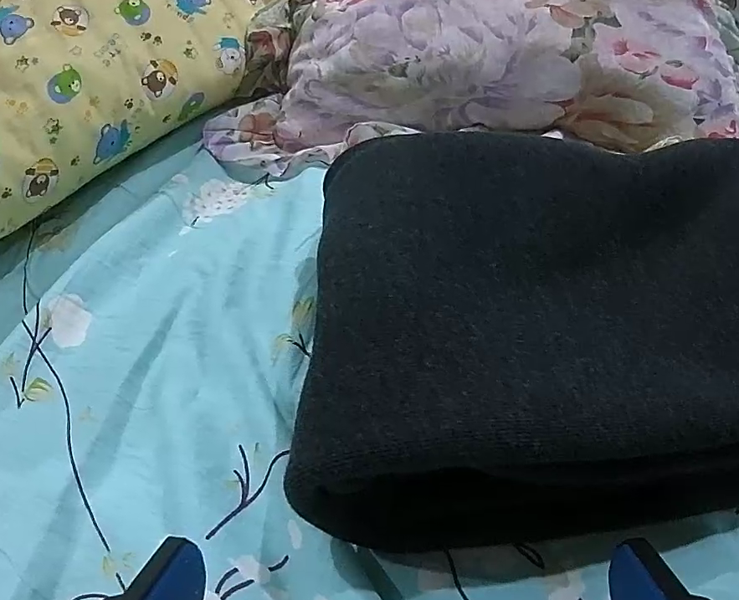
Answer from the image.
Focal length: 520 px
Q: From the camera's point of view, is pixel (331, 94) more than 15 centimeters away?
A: yes
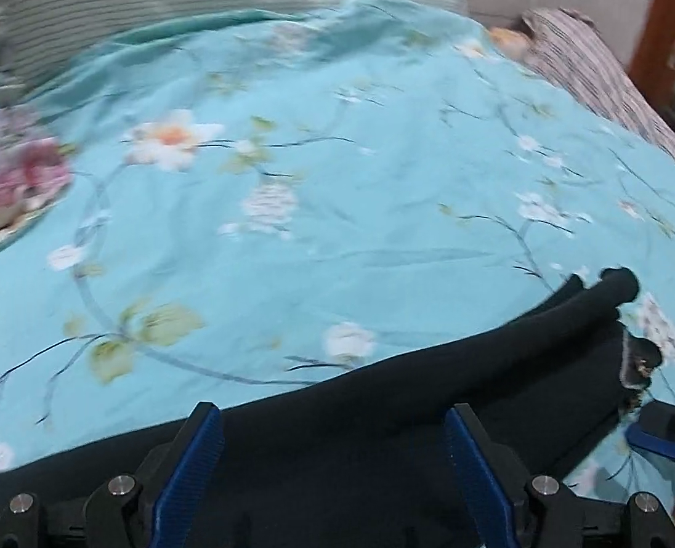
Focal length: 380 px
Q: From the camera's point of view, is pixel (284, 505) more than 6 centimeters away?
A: yes
